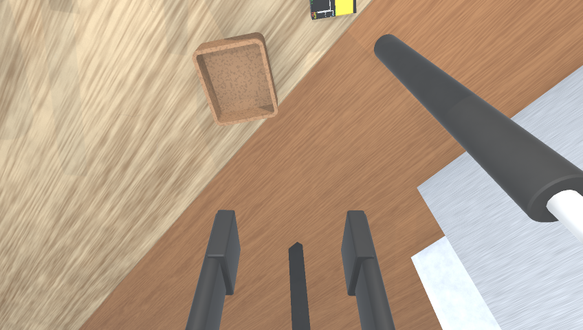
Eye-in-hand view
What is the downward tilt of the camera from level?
55 degrees
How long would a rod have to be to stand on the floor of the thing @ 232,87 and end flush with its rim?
2.5 cm
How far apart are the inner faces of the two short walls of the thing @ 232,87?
7.3 cm
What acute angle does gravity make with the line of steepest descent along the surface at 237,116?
0 degrees
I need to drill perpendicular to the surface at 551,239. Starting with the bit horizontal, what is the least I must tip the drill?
0 degrees
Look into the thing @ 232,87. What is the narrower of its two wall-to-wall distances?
6.1 cm
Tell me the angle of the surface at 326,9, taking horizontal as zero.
0 degrees
